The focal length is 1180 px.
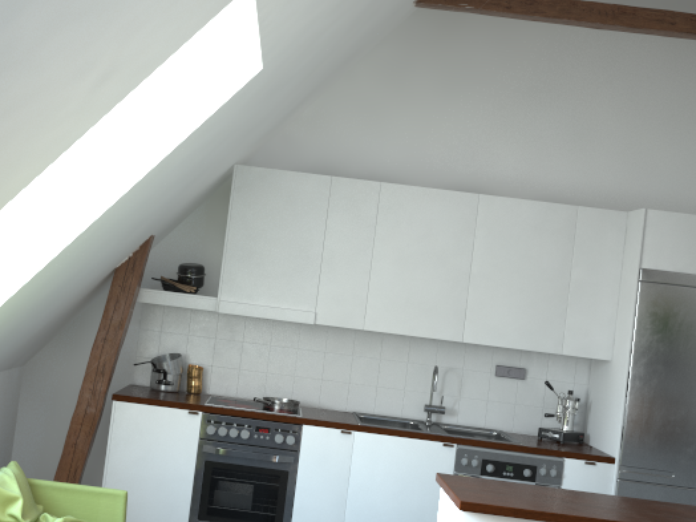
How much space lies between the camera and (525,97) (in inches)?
304

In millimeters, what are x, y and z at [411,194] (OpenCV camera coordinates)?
(380, -404, 7190)

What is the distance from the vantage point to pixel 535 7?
728 cm

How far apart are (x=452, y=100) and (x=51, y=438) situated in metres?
3.39

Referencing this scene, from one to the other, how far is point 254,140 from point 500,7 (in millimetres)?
1739

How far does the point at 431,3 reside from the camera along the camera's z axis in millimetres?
7253

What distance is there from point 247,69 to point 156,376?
2.78 m

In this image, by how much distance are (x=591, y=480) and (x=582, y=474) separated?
0.06m

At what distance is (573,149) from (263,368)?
8.03 ft

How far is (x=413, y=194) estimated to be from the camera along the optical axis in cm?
719

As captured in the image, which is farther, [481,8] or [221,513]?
[481,8]

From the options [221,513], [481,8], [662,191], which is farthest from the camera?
[662,191]

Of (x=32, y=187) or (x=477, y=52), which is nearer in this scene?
(x=32, y=187)

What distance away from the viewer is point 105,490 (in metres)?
5.48

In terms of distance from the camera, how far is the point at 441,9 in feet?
24.2

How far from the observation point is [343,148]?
764cm

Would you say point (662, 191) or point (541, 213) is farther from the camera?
point (662, 191)

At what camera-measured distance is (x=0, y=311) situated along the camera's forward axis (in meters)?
5.18

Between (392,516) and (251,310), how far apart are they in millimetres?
1457

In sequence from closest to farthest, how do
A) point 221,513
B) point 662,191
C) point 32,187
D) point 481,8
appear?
point 32,187, point 221,513, point 481,8, point 662,191

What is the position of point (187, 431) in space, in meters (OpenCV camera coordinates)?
(-0.93, 0.98, 6.80)

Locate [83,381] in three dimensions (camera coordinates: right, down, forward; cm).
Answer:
(-157, 72, 690)

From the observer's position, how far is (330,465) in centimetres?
683
